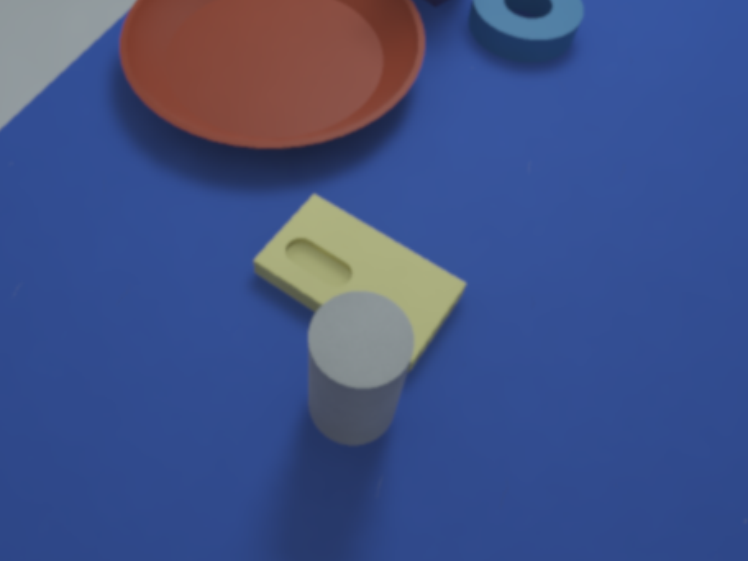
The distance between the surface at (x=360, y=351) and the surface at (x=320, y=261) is 10.0 cm.
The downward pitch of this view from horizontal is 60°.
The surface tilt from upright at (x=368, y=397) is 0°.
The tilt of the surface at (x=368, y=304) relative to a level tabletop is 0°.
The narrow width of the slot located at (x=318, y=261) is 1.6 cm.
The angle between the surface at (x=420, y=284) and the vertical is 90°.
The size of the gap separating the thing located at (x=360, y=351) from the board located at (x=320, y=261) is 0.7 cm.
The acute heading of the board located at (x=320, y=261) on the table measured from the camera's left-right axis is 33°.
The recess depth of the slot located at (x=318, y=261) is 0.5 cm.
